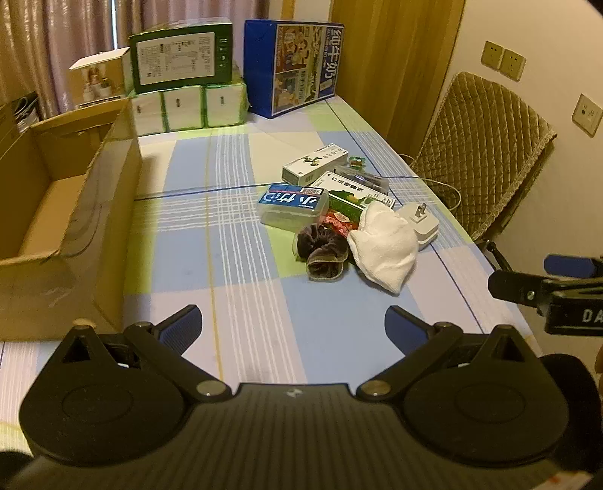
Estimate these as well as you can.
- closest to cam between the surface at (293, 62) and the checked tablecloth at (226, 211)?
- The checked tablecloth at (226, 211)
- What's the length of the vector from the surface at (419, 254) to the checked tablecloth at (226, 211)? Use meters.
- ~0.273 meters
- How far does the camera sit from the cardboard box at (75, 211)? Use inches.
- ~6.9 inches
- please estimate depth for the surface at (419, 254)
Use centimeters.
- ~36.1 centimeters
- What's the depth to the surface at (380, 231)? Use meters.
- ~0.309 meters
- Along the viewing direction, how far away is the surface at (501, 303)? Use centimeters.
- ~30.9 centimeters
